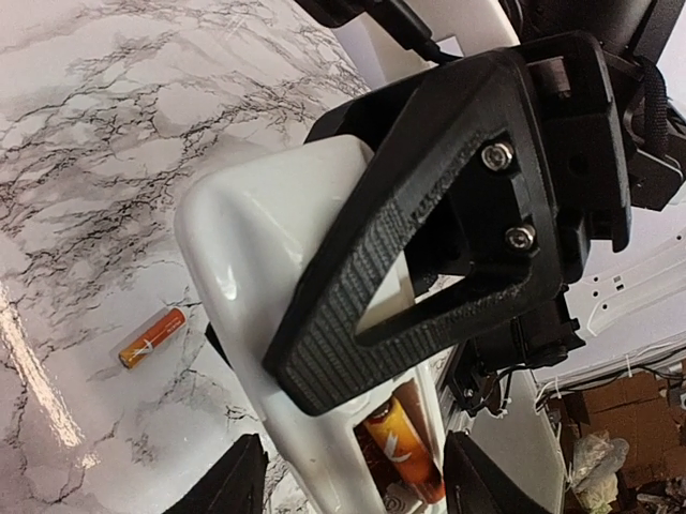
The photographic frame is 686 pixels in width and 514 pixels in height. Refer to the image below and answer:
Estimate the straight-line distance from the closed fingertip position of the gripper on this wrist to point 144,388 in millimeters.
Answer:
125

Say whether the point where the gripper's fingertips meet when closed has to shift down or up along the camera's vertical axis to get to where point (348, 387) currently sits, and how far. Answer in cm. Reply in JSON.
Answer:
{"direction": "up", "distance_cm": 3.1}

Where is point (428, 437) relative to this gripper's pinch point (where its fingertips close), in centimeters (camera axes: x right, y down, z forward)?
(2.1, -0.4, 0.1)

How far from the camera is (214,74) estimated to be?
28.5cm

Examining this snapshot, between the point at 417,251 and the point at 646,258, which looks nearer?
the point at 417,251

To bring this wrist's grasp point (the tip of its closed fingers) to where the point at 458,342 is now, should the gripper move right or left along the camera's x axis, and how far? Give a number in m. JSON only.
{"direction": "right", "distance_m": 0.023}

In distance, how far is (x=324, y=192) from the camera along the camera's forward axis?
0.219 feet

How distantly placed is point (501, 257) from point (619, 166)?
40mm

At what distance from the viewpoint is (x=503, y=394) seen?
1.617 ft

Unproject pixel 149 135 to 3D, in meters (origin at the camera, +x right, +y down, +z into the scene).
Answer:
(-0.138, -0.089, 0.213)

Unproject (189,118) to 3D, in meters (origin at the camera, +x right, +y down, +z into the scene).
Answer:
(-0.124, -0.113, 0.246)

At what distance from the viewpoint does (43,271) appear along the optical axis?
0.446 feet

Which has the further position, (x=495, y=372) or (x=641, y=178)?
(x=495, y=372)

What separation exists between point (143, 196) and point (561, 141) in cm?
21.7

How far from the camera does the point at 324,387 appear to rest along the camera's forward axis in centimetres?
6.1

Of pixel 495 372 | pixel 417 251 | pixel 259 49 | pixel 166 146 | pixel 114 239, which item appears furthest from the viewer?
pixel 495 372

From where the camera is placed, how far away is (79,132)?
172mm

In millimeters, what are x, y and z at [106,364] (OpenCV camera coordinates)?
(-120, 50, 147)

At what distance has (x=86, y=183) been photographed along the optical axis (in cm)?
16.8

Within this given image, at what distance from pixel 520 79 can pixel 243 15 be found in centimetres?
43.0

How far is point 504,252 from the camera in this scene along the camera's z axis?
84mm

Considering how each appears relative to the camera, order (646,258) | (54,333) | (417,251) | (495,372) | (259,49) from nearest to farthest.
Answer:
(417,251)
(54,333)
(646,258)
(259,49)
(495,372)

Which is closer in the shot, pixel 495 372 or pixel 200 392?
pixel 200 392

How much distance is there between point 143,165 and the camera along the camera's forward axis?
0.664 ft

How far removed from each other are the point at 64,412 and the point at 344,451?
14.0 cm

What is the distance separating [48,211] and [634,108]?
0.300m

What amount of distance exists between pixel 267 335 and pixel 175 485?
0.149 m
